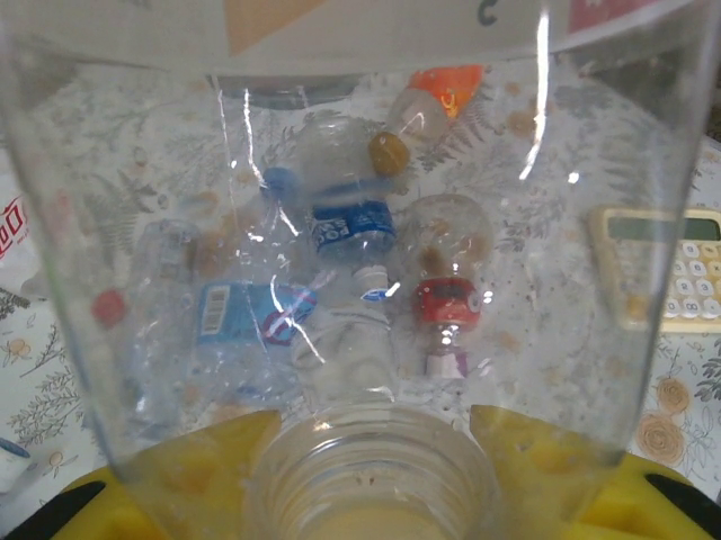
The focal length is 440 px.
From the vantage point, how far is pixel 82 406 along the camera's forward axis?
0.32m

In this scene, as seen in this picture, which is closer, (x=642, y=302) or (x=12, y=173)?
(x=12, y=173)

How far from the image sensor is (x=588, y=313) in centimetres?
37.7

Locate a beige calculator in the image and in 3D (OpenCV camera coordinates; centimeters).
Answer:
(665, 264), at (27.0, -0.5, 39.1)

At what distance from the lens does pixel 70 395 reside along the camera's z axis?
0.32 metres

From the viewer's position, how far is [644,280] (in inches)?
15.24

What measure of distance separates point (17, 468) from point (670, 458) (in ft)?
1.50

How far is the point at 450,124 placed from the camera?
44.5 centimetres

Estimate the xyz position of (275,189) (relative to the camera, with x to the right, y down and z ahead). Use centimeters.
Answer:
(-8.0, -7.3, 39.6)

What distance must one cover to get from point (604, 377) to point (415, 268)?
17.8 centimetres

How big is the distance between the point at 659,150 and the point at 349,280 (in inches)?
14.88

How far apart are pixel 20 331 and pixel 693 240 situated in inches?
22.96

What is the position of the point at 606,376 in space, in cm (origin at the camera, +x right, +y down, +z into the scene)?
(19.8, 8.6, 35.6)

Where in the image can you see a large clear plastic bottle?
(361, 338)

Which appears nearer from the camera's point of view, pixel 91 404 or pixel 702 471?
pixel 91 404

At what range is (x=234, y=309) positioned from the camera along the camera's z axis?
32.2 cm

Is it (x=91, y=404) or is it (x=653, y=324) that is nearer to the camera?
(x=91, y=404)

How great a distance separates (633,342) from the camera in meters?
0.37

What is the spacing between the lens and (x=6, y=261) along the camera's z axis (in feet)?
1.07
